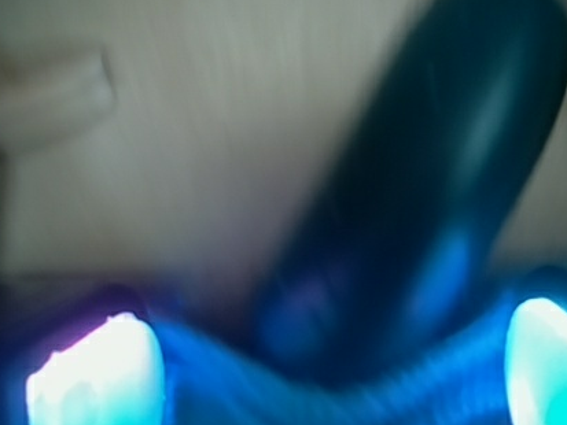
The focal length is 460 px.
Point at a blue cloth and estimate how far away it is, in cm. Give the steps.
Pixel: (430, 417)
Edge pixels: (170, 386), (503, 386)
Span in pixels = 503 − 170 = 333 px
Physical span ≈ 5.9 cm
Distance from the camera = focal length × physical span / span in pixels = 460 × 5.9 / 333 = 8.2 cm
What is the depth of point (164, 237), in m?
0.076
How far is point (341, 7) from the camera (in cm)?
7.6
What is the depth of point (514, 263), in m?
0.079
